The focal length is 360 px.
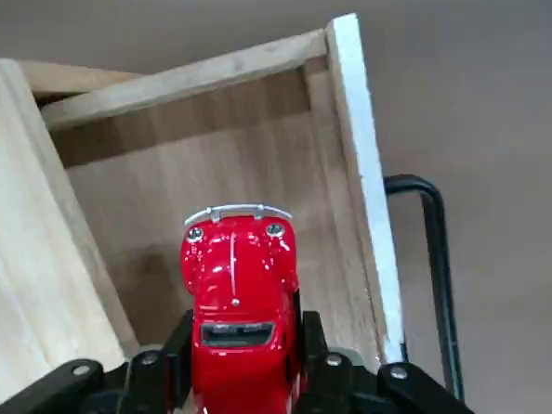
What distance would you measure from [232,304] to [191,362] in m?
0.023

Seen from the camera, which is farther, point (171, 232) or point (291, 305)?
point (171, 232)

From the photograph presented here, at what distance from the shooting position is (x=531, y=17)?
0.935 ft

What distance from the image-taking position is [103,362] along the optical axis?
0.154 meters

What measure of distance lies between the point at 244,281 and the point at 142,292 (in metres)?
0.138

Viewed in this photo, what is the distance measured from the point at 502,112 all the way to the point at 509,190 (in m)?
0.071

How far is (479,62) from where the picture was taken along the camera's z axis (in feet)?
0.971

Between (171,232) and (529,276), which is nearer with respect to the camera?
(171,232)

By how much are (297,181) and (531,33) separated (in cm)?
23.9

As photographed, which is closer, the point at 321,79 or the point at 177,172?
the point at 321,79

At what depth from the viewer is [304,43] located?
143 mm

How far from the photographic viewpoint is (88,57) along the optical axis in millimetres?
308

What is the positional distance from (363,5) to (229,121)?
0.171 m

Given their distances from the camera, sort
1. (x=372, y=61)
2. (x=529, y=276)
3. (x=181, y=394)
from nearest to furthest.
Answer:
(x=181, y=394) < (x=372, y=61) < (x=529, y=276)

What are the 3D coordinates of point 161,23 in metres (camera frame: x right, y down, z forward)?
(-0.095, -0.152, 0.298)

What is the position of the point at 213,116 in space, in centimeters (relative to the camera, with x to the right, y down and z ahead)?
(-3.5, -5.1, 20.1)

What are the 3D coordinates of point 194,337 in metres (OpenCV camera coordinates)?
(-0.027, 0.043, 0.116)

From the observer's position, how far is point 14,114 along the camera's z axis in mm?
127

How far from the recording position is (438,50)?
295 mm

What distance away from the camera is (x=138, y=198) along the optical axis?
215 mm

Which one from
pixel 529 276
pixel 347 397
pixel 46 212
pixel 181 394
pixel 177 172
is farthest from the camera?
pixel 529 276

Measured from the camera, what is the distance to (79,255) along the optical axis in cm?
14.1

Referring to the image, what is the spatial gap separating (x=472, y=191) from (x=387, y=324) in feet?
0.716
